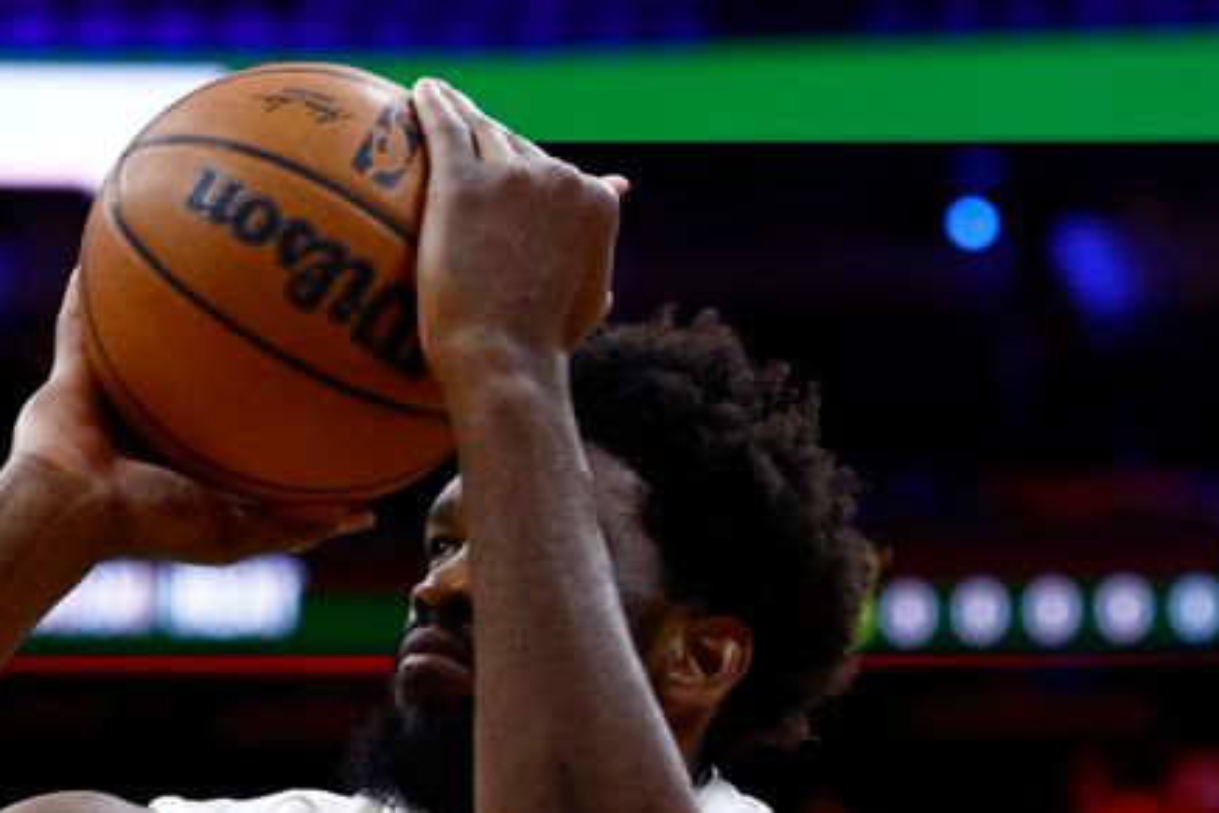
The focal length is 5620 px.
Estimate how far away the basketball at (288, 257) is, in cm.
414.1
